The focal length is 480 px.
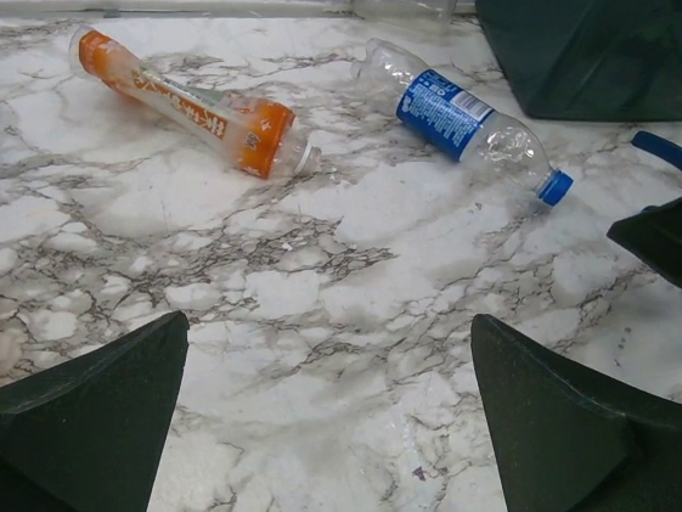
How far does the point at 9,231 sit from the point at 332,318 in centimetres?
25.2

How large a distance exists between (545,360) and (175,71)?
47.6 centimetres

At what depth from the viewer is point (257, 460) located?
30.4 centimetres

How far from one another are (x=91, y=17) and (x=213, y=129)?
0.245 meters

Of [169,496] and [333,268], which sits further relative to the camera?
[333,268]

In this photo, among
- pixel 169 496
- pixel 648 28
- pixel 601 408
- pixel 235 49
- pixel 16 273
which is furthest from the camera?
pixel 235 49

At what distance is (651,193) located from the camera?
1.605ft

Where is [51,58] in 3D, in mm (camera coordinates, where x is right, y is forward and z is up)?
(-277, 460, 188)

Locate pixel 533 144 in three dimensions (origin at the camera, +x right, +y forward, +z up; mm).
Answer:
(170, 419, 99)

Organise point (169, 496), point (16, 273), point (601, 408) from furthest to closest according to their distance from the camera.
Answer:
point (16, 273) → point (169, 496) → point (601, 408)

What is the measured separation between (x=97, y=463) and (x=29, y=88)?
0.457 metres

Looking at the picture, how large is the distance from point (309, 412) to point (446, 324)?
129mm

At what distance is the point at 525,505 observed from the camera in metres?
0.102

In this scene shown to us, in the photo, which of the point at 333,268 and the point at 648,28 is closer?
the point at 333,268

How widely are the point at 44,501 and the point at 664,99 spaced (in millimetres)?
627

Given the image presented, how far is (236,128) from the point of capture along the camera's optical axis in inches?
15.12

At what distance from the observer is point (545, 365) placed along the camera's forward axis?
9.8cm

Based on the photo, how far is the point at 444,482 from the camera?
0.314 metres

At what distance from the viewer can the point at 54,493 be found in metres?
0.083

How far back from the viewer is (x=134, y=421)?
0.369 ft

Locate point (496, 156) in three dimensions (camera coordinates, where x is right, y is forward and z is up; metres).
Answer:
(0.141, 0.430, 0.090)

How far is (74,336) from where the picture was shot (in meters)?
0.328

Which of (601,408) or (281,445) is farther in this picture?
(281,445)
